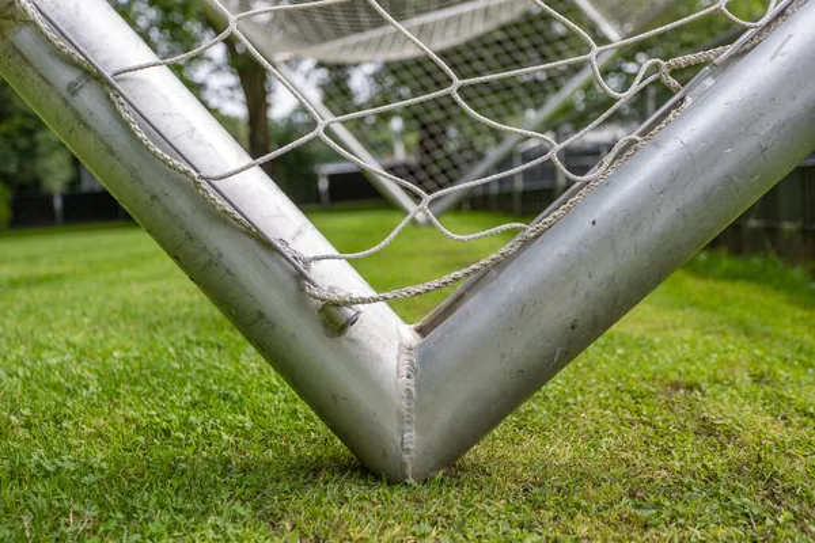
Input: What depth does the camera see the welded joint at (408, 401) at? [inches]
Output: About 48.8 in from the camera.
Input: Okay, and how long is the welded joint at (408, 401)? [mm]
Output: Looks like 150 mm.
